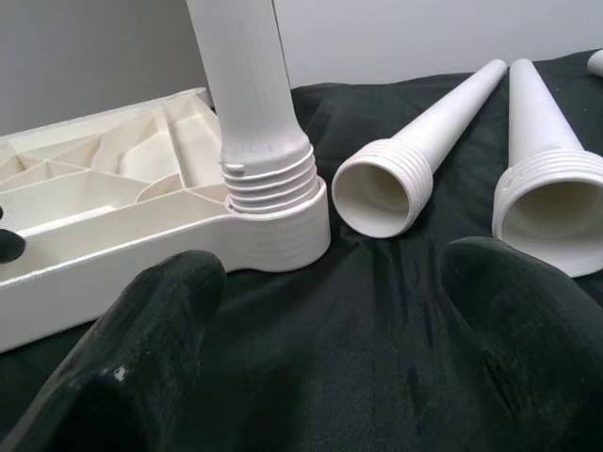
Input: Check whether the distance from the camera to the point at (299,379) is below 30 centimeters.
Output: Yes.
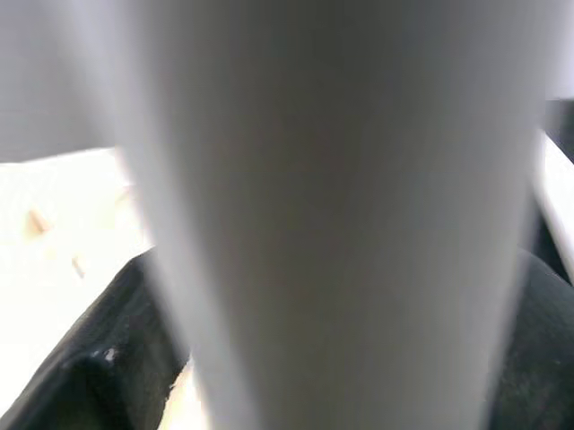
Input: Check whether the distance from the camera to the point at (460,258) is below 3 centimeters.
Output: No.
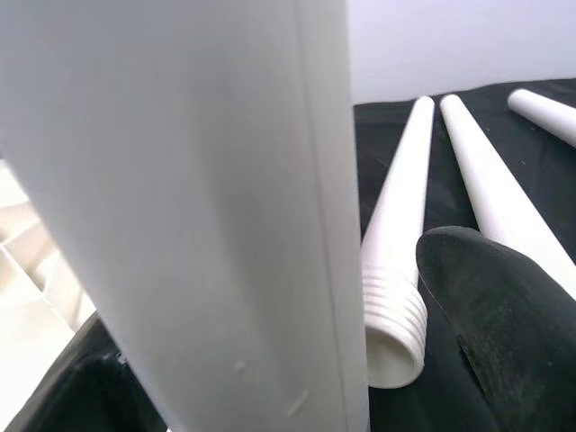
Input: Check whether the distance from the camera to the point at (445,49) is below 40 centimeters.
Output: No.
